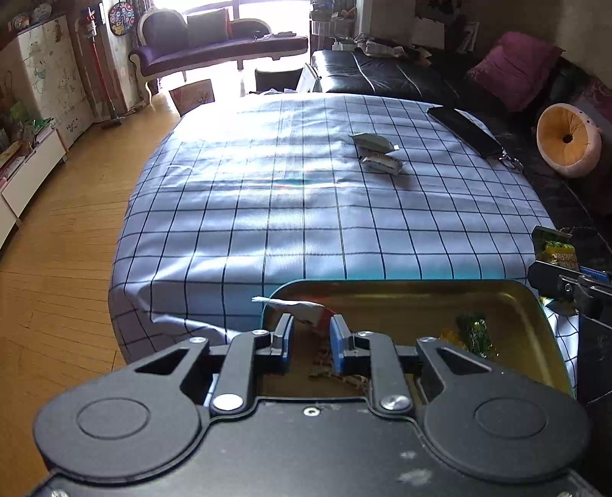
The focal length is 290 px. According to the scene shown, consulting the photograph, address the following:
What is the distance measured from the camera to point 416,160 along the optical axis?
0.418 metres

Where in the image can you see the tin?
(536, 329)

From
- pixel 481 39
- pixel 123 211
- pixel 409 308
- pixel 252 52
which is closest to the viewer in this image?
pixel 409 308

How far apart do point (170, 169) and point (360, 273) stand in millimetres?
321

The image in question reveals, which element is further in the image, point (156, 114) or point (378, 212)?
point (156, 114)

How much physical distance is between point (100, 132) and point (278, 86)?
165.2 centimetres

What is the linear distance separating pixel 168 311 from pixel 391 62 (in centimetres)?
192.3

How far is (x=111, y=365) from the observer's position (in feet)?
2.462

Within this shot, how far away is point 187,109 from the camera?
0.847 meters

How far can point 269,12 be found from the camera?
7.030 ft

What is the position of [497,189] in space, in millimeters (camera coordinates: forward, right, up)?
(390, 300, 100)

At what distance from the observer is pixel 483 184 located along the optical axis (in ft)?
1.292

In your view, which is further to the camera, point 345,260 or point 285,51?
point 285,51

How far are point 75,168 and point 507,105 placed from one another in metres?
2.990

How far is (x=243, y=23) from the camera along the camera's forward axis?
6.823ft

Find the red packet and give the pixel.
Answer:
(302, 310)

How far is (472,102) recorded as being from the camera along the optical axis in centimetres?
122.1

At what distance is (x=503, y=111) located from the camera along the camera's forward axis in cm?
121.3

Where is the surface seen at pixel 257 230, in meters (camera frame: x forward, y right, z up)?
(0.325, -0.065, 0.024)
